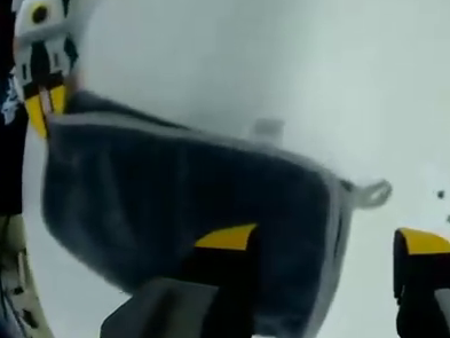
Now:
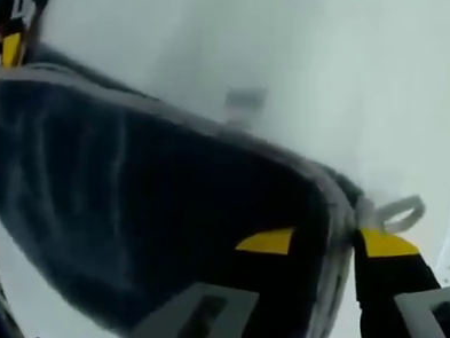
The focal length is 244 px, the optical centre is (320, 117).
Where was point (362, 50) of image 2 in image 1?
[342, 78]
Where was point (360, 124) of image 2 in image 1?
[344, 133]
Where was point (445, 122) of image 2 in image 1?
[414, 125]
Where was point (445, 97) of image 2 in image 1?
[413, 106]
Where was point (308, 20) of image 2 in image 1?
[301, 59]
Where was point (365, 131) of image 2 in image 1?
[348, 137]
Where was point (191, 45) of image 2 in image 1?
[218, 86]
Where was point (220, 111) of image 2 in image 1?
[245, 132]
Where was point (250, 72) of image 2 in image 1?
[263, 103]
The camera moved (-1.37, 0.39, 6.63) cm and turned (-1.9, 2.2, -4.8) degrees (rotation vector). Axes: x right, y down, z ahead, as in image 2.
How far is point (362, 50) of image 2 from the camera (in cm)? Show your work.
Match in image 1: (342, 78)
Lens distortion: small
Without the rotation = (342, 78) rotated by (1.9, -2.2, 4.8) degrees = (336, 71)
Disparity in x = 336 − 362 = -26 px
Pixels from centre = 336 − 320 = 16 px
Depth = (focal length × move right − pixels from centre × move ahead) / disparity = (244 × (-1.37) − 16 × 6.63) / (-26) = (-334.28 − 106.08) / (-26) = -440.36 / (-26) = 16.9 cm
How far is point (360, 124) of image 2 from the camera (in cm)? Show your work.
Match in image 1: (344, 133)
Lens distortion: small
Without the rotation = (344, 133) rotated by (1.9, -2.2, 4.8) degrees = (333, 126)
Disparity in x = 333 − 360 = -27 px
Pixels from centre = 333 − 320 = 13 px
Depth = (focal length × move right − pixels from centre × move ahead) / disparity = (244 × (-1.37) − 13 × 6.63) / (-27) = (-334.28 − 86.19) / (-27) = -420.47 / (-27) = 15.6 cm
